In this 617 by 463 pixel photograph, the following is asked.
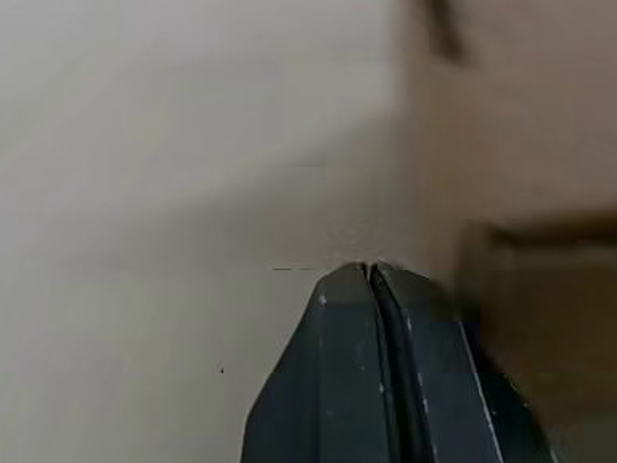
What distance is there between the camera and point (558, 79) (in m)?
0.076

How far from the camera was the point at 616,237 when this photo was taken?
0.064 meters

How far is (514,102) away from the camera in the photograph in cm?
7.4

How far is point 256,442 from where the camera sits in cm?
6.0

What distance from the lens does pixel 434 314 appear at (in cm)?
6.9

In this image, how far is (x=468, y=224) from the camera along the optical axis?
0.070 meters

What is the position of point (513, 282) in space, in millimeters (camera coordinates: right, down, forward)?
(22, 5, 68)

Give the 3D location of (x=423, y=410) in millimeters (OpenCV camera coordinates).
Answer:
(11, 17, 60)

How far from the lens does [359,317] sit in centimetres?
7.0

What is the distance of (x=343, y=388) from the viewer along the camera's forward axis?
62 millimetres

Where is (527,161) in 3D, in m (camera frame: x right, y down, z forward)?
(0.024, -0.008, 0.068)

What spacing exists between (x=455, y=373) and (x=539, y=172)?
23 millimetres

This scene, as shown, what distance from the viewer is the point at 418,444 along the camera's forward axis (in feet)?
0.191
